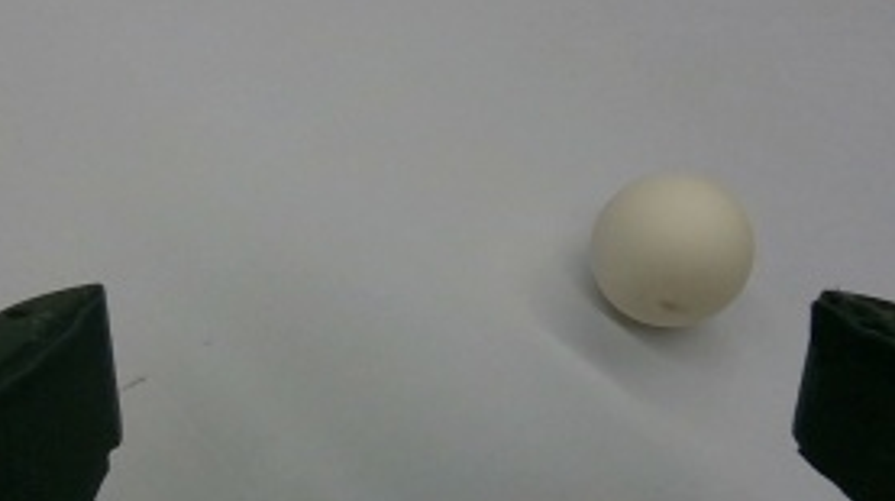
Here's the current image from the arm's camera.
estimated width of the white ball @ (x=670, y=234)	38 millimetres
